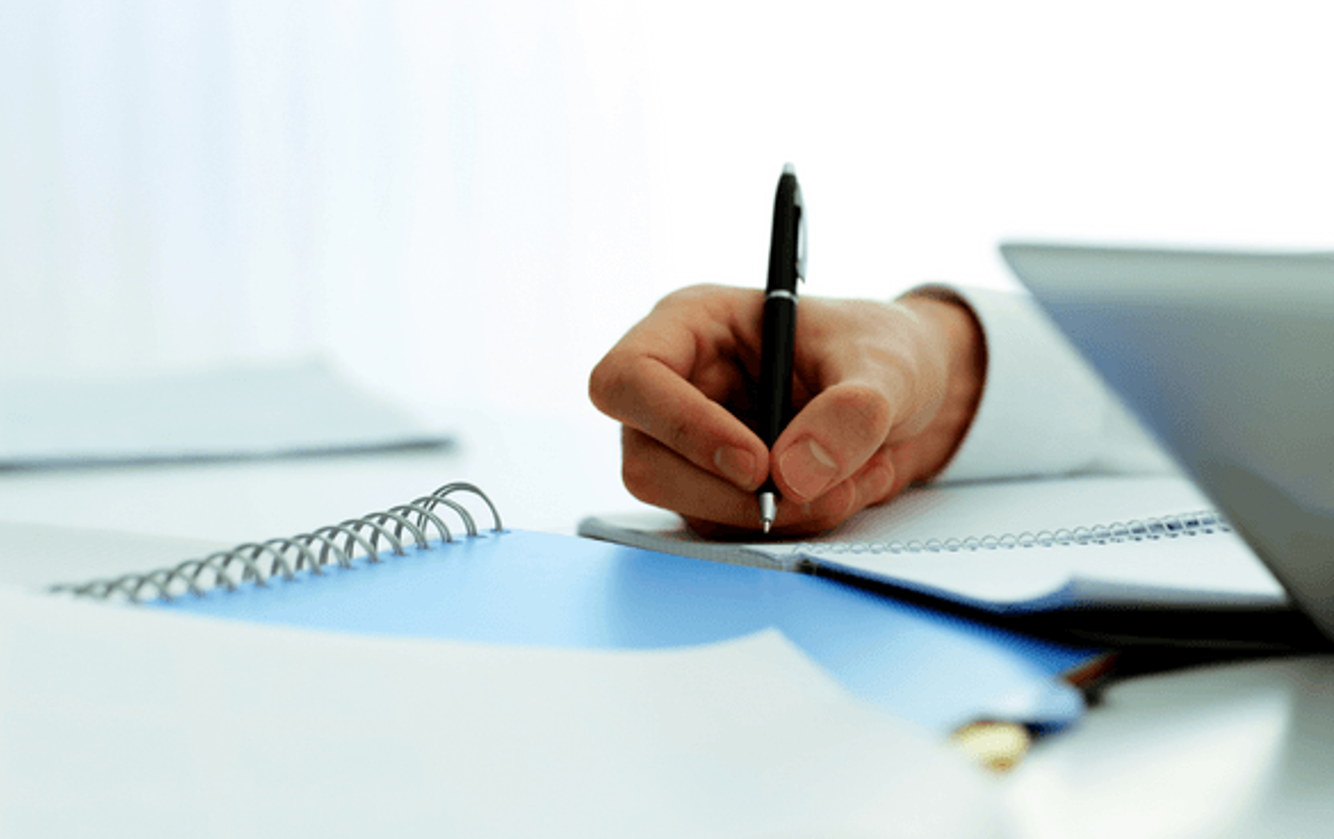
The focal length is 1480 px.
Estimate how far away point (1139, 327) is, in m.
0.320
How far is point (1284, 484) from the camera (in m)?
0.323
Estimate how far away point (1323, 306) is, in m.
0.313
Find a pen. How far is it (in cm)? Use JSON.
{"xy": [778, 324], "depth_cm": 52.5}
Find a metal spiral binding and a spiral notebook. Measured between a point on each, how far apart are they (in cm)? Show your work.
Metal spiral binding: at (293, 552), depth ≈ 42.6 cm
Spiral notebook: at (612, 603), depth ≈ 40.5 cm
Offset in the image plane ≈ 9.3 cm
Depth offset = 42.6 - 40.5 = 2.1 cm
Total distance = √(offset in the image plane² + depth offset²) = √(9.3² + 2.1²) = 9.5 cm
